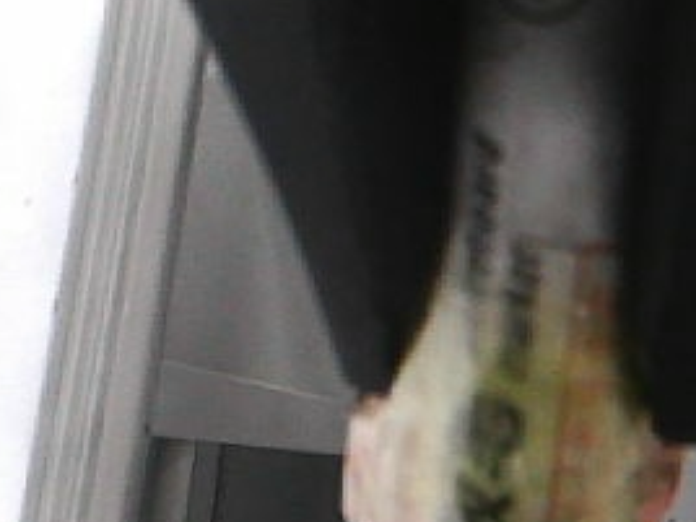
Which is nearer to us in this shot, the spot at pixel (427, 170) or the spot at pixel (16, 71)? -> spot at pixel (427, 170)
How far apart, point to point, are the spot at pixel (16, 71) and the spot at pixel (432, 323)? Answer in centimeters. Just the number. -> 17.0
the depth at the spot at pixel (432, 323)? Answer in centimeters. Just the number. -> 8.7
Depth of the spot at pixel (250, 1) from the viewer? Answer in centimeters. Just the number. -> 7.0
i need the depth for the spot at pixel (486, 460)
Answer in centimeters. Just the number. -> 8.7
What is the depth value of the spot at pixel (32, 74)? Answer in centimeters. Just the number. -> 24.1
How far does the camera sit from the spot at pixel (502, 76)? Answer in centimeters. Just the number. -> 7.7
